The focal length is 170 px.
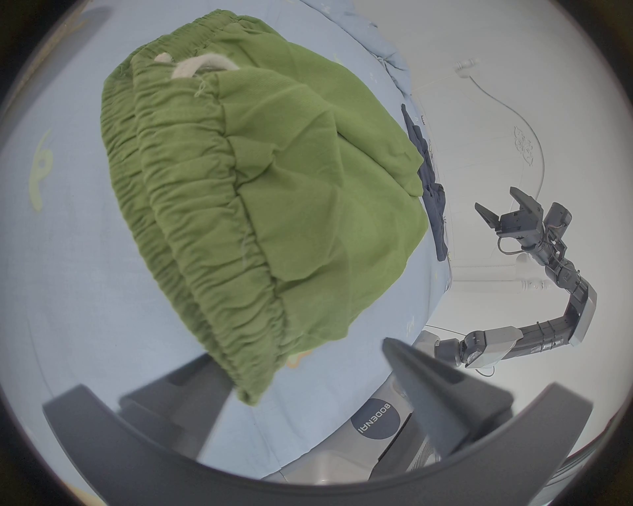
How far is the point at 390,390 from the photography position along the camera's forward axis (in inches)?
9.35

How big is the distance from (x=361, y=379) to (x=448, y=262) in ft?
2.754

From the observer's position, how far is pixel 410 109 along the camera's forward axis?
623 millimetres

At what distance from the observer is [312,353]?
14.0 cm

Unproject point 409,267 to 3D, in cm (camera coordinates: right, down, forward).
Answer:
(18.4, 2.9, 32.1)

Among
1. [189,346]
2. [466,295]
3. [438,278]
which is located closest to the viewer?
[189,346]

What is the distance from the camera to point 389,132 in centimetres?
15.4

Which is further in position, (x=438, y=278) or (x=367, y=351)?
(x=438, y=278)

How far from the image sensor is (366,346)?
0.660ft

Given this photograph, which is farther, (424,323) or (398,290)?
(424,323)

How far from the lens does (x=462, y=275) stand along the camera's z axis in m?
0.731

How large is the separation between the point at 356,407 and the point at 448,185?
3.454ft

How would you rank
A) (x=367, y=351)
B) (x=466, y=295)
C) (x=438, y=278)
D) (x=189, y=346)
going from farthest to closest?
(x=466, y=295) > (x=438, y=278) > (x=367, y=351) > (x=189, y=346)

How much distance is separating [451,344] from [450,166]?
898 millimetres

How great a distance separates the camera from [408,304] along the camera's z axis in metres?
0.315

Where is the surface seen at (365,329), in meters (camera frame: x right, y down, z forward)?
(0.058, 0.095, 0.199)

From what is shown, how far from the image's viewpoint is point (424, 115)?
0.793 metres

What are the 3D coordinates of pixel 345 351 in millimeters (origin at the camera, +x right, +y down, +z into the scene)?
(29, 108, 171)

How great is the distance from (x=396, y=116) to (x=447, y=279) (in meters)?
0.764

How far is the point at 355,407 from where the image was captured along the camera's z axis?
0.603 feet

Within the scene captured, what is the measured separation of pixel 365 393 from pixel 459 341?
0.351 metres

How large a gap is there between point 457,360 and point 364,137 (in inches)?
20.95

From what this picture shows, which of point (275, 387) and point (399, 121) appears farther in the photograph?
point (399, 121)
